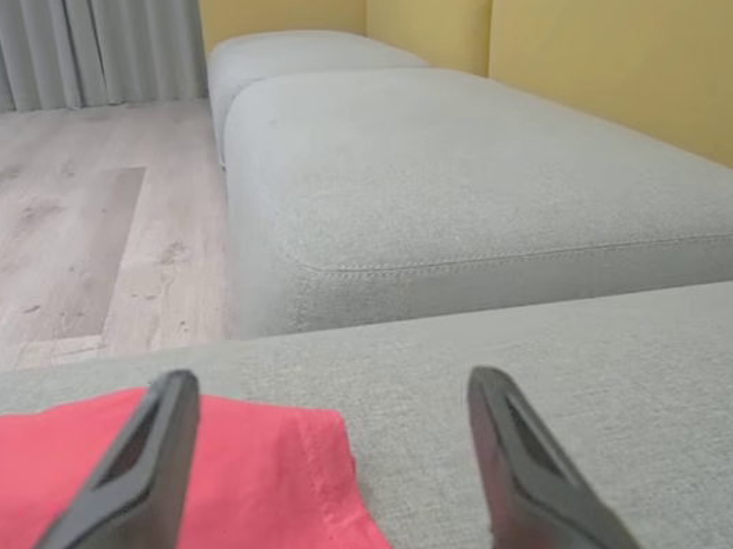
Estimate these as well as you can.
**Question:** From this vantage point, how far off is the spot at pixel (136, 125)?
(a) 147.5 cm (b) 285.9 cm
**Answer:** b

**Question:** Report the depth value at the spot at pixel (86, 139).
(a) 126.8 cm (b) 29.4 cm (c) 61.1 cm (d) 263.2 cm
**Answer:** d

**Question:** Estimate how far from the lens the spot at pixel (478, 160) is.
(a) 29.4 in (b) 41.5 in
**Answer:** a

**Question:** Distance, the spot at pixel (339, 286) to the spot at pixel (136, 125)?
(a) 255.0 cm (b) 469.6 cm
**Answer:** a

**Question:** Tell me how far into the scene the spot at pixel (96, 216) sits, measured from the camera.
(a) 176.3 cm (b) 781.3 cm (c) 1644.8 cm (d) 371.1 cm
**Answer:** a

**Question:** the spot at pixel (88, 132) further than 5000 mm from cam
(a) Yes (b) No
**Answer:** b

